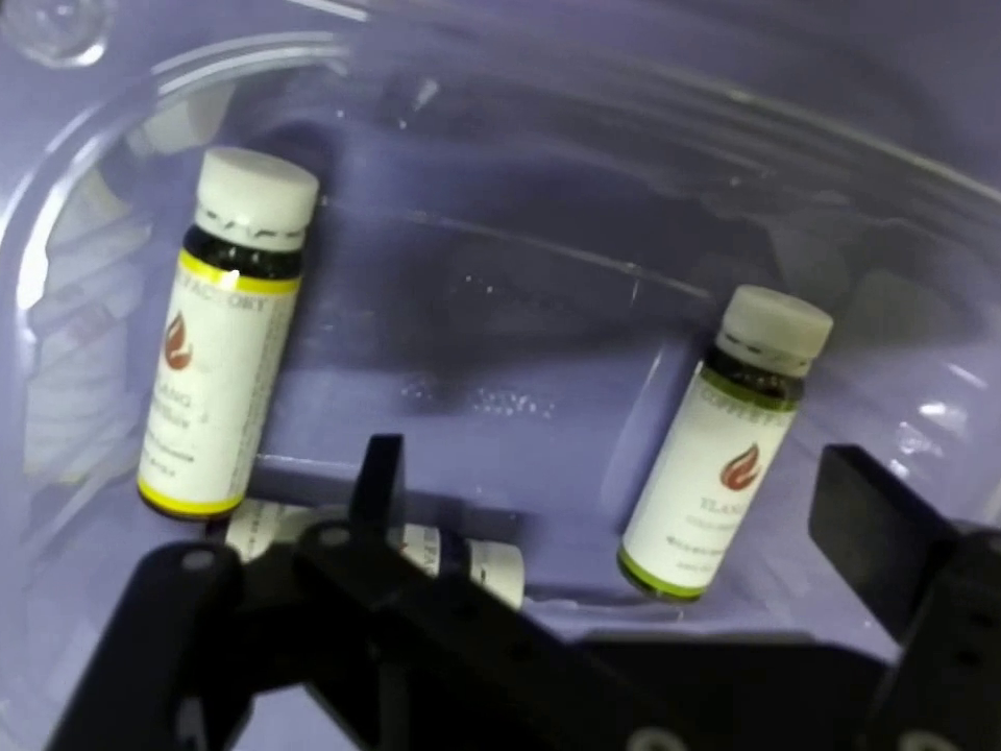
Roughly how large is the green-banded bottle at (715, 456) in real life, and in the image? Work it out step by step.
Actual size ≈ 7.9 cm
Opposite edges: (654, 592), (789, 296)
Apparent size = √((789 - 654)² + (592 - 296)²) = 325 px
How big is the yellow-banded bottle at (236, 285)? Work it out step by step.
Actual size ≈ 8.2 cm
Opposite edges: (185, 517), (265, 154)
Apparent size = √((265 - 185)² + (517 - 154)²) = 372 px
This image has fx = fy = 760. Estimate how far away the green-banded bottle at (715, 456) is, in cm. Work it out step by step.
Distance from the camera = focal length · actual size / apparent size = 760 · 7.9 / 325 = 18.5 cm
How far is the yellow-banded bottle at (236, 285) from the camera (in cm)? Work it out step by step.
Distance from the camera = focal length · actual size / apparent size = 760 · 8.2 / 372 = 16.8 cm
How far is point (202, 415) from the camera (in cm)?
16.2
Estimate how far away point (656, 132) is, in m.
0.166
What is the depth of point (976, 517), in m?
0.221
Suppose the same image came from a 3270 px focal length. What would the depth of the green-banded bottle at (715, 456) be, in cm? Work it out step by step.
Distance from the camera = focal length · actual size / apparent size = 3270 · 7.9 / 325 = 79.5 cm
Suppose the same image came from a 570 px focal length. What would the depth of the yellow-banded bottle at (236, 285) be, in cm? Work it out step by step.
Distance from the camera = focal length · actual size / apparent size = 570 · 8.2 / 372 = 12.6 cm
